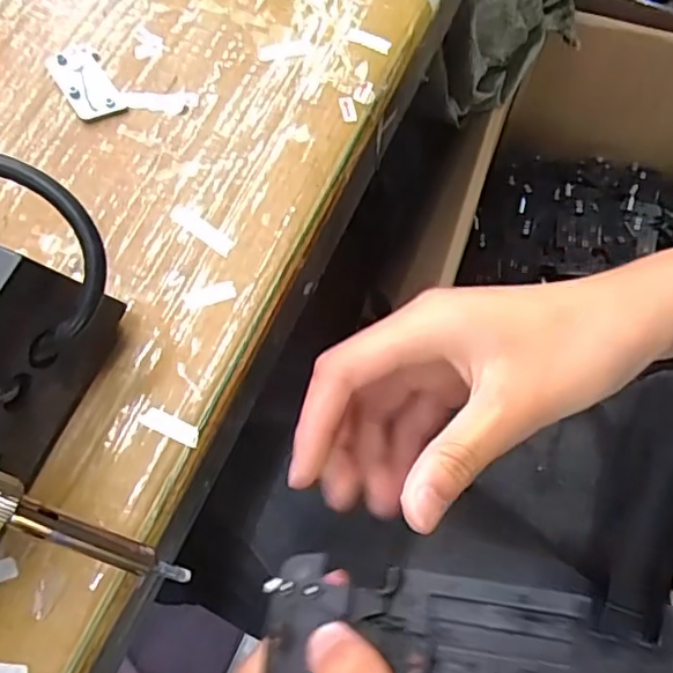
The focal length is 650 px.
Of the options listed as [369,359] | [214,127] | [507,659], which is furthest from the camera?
[214,127]

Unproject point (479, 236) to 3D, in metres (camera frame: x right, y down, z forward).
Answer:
(0.179, -0.125, 0.810)

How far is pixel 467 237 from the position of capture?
0.809 metres

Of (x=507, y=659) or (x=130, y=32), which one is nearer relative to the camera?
(x=507, y=659)

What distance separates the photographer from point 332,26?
0.255m

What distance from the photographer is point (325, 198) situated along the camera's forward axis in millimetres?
234

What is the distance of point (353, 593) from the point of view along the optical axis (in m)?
0.199

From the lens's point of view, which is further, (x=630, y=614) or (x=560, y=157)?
(x=560, y=157)

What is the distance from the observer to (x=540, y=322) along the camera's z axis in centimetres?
21.2

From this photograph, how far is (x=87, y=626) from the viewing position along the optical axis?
185 mm

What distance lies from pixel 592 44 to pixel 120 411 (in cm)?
77.5

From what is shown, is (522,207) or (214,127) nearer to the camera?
(214,127)

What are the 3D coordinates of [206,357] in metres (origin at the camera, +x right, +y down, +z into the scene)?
(-0.043, 0.007, 0.211)

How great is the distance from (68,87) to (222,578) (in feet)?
1.084

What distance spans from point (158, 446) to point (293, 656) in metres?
0.077

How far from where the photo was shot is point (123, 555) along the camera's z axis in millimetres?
169

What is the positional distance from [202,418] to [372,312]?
1.588 ft

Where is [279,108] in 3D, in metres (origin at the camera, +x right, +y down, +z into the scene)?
(-0.021, -0.085, 0.242)

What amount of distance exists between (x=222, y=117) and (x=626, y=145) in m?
0.809

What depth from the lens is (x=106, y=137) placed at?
0.237 metres

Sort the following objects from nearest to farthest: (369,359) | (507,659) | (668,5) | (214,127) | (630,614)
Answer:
(507,659) < (369,359) < (214,127) < (630,614) < (668,5)

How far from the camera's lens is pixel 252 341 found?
218 millimetres

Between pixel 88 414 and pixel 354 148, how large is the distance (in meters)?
0.133
